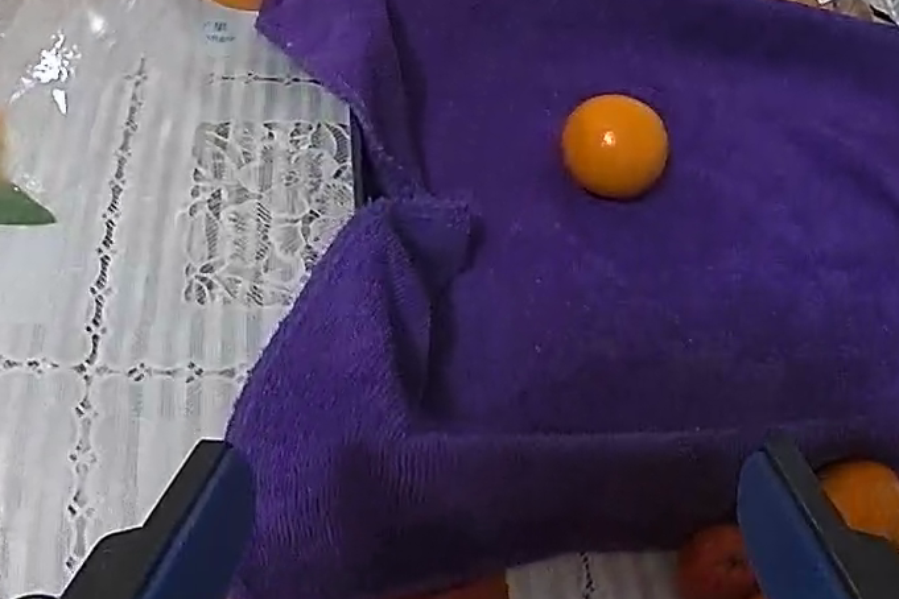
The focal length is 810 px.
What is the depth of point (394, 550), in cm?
16.8
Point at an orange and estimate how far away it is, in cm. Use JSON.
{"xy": [611, 132], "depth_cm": 25.6}
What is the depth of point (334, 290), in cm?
18.3
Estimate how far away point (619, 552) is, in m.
0.195
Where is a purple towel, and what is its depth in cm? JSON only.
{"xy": [508, 371], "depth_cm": 21.9}
